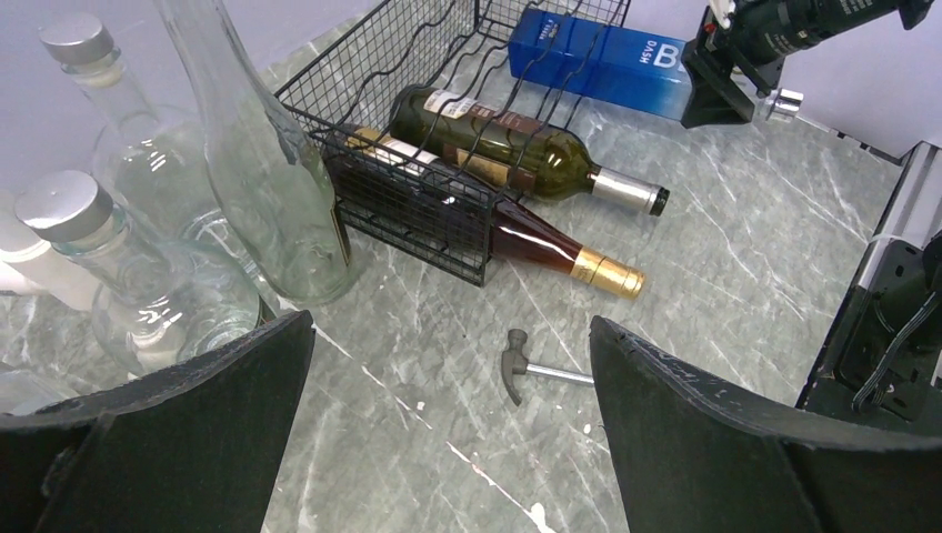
If I want to set a napkin beside the silver cap located at (63, 208) on the side facing the small hammer located at (514, 363), which side of the silver cap located at (63, 208) is that in the image, right or left?
Answer:
Right
After mirroring the image horizontally, which of the two has the smaller x coordinate, the gold cap located at (600, 271) or the silver cap located at (63, 208)?
Answer:
The gold cap
From the camera's view, to sweep the gold cap located at (600, 271) away from the gripper, do you sweep to the right?
Answer:
Yes
